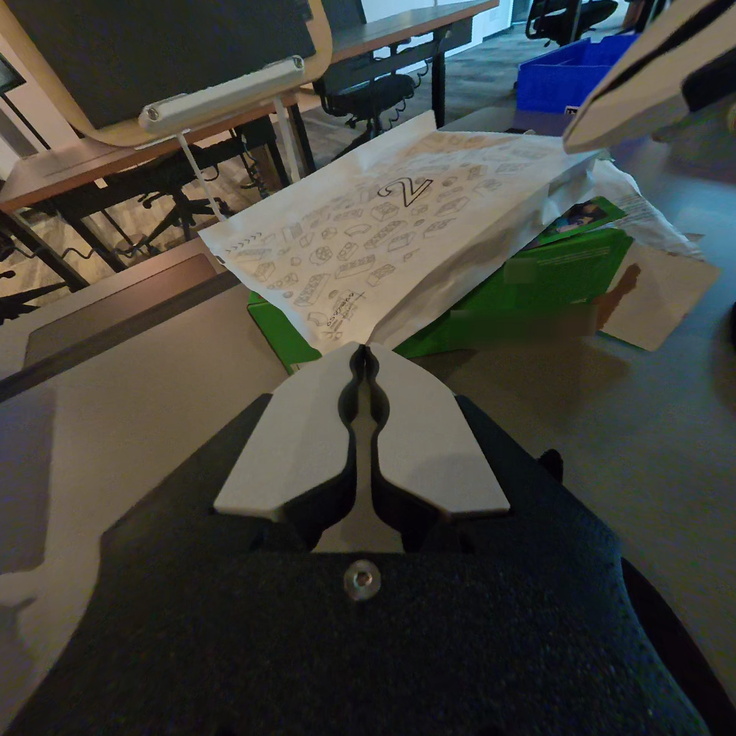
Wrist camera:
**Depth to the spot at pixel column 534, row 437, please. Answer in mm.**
219 millimeters

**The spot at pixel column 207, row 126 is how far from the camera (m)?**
1.257 meters

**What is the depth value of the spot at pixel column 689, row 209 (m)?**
0.341 meters

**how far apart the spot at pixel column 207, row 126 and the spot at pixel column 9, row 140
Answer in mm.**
4093 millimeters

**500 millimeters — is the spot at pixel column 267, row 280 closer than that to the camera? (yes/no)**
yes

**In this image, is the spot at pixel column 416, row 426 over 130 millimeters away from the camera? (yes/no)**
no

